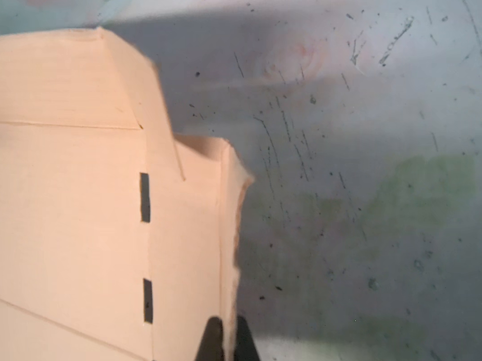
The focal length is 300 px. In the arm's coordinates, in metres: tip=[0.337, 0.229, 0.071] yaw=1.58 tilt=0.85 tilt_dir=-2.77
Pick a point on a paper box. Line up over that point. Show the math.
Paper box: pixel (45, 194)
Going straight down, the gripper lands at: (268, 306)
Error right in the image ≈ -0.109 m
Error up in the image ≈ 0.051 m
Image right, in the arm's axes = (cos(yaw), sin(yaw)) = (cos(1.58), sin(1.58)) = (-0.009, 1.000)
Image up, in the arm's axes = (-sin(yaw), cos(yaw)) = (-1.000, -0.009)
Move = error right × image right + error up × image up = -0.109 × (-0.009, 1.000) + 0.051 × (-1.000, -0.009) = (-0.050, -0.109) m
New position = tip + move = (0.337, 0.229) + (-0.050, -0.109) = (0.287, 0.120) m
Distance to move = √((-0.050)² + (-0.109)²) = 0.120 m
Lined up before moving (within 0.02 m)? 0.120 ≥ 0.02, so no
